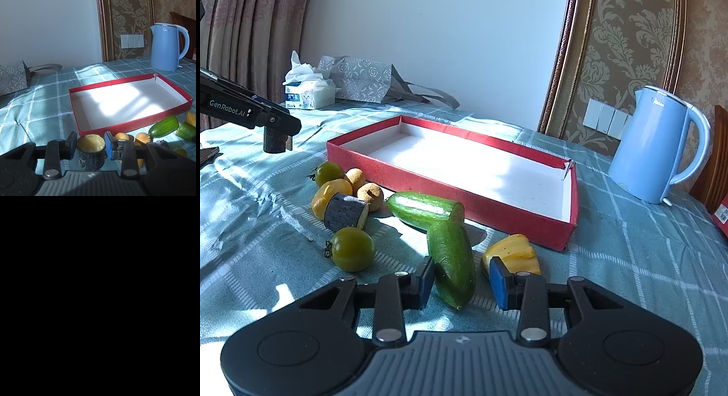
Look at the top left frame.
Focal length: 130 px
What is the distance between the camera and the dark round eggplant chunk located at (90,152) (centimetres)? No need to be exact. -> Depth: 12 centimetres.
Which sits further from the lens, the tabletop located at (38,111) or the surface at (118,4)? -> The surface at (118,4) is further.
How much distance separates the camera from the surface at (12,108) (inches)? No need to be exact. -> Roughly 15 inches.
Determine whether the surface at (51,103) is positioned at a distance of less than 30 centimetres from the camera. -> No.
